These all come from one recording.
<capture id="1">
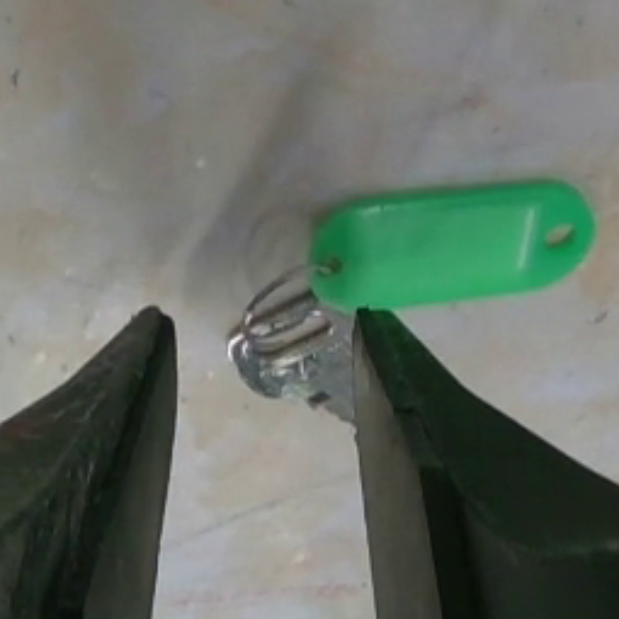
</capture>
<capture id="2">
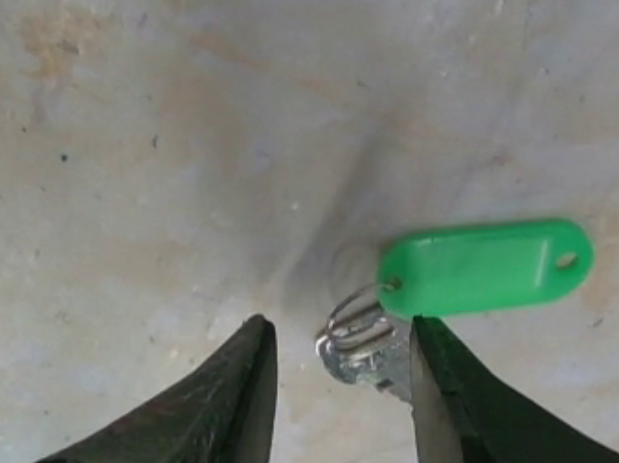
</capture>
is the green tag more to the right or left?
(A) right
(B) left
A
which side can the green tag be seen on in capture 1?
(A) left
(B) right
B
